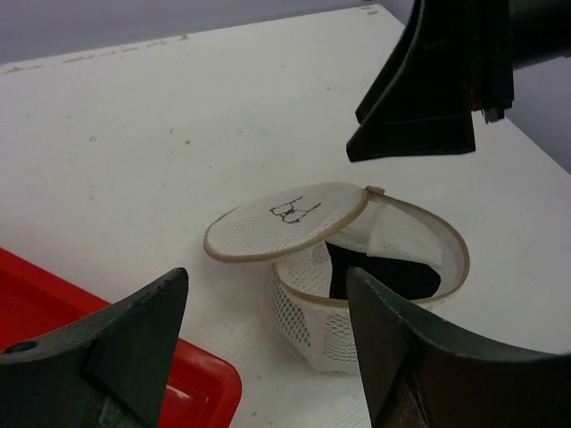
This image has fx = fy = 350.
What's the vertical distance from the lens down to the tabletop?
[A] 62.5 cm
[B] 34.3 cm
B
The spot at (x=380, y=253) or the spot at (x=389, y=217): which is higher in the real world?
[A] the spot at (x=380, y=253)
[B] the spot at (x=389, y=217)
B
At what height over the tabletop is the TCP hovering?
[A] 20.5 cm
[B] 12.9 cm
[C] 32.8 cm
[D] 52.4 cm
A
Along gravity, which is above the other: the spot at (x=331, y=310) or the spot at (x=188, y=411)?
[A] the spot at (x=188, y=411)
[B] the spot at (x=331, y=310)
B
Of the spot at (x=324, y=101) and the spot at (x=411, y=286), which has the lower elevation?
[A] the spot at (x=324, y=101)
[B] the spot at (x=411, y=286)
A
